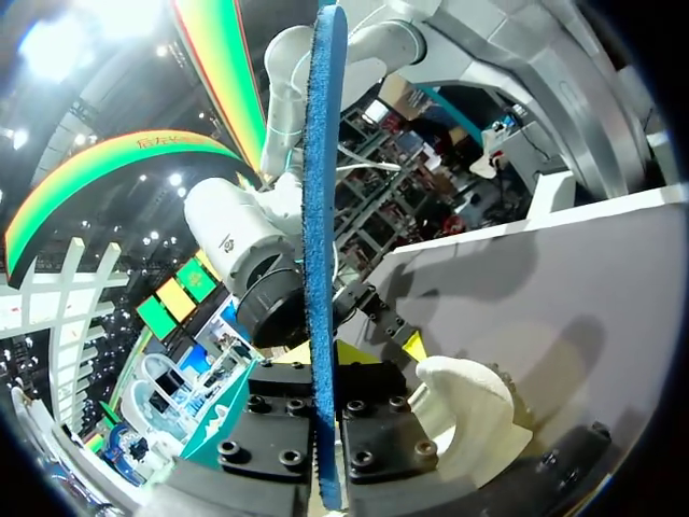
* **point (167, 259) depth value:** 568cm.
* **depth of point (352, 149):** 231cm.
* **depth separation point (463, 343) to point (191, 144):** 317cm.
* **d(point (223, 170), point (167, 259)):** 333cm.
